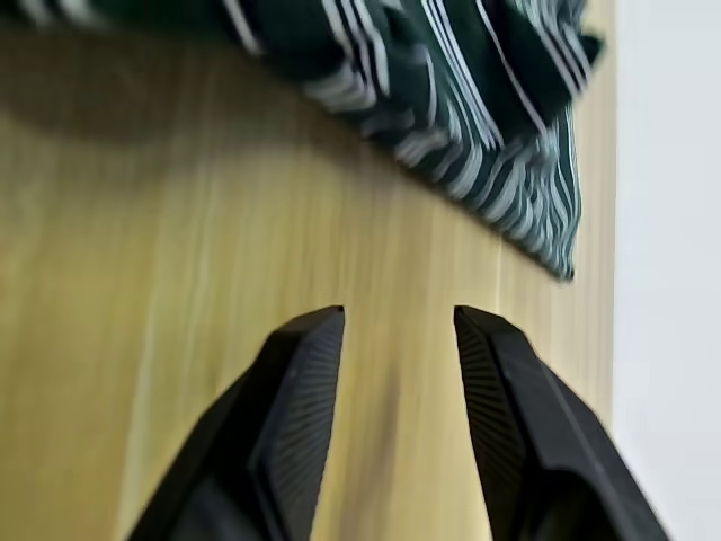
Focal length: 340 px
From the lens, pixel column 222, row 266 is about 9.8 centimeters away.
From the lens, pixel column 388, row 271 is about 15.3 centimeters away.
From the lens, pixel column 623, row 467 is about 5.4 centimeters away.
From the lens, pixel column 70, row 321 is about 7.2 centimeters away.
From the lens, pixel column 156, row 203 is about 8.4 centimeters away.
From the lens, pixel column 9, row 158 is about 6.5 centimeters away.
